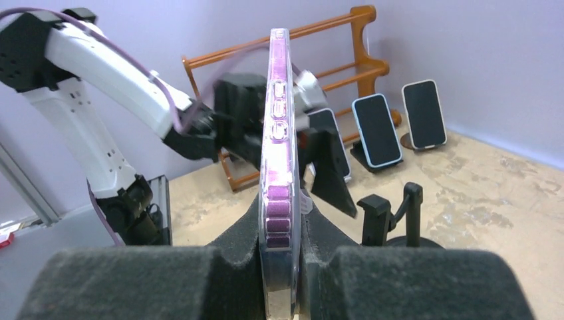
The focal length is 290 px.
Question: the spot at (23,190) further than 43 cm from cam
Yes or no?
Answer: Yes.

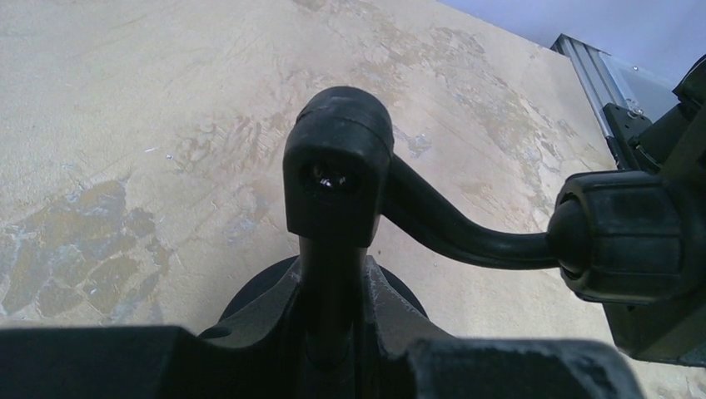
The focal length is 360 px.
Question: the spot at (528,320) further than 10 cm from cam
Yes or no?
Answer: Yes.

